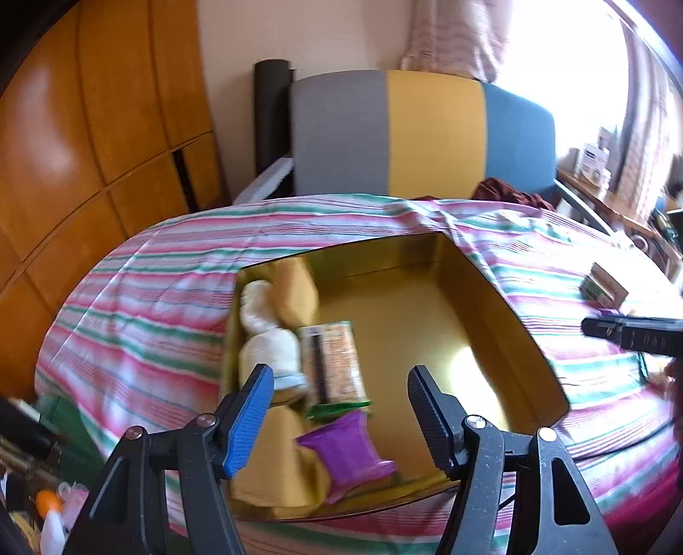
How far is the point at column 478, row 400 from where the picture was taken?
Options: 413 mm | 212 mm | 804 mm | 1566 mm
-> 212 mm
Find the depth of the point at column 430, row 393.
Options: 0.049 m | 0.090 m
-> 0.090 m
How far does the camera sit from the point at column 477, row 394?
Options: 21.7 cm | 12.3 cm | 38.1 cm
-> 21.7 cm
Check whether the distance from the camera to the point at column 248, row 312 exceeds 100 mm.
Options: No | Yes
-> Yes
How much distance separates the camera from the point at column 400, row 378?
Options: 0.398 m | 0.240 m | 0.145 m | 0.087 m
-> 0.240 m
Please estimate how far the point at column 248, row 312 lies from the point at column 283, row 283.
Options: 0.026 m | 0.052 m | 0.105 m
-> 0.052 m
